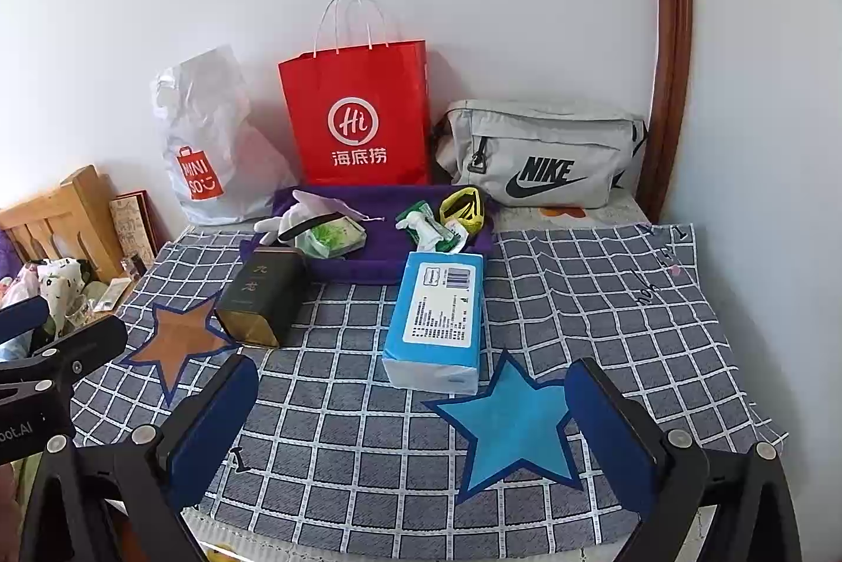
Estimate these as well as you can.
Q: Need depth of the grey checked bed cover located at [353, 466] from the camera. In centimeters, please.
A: around 29.2 cm
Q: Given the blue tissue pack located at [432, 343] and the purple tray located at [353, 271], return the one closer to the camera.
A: the blue tissue pack
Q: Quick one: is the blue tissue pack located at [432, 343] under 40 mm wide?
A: no
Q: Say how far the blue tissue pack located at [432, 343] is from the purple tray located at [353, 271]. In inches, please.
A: around 7.0 in
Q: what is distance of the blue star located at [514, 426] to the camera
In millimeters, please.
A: around 308 mm
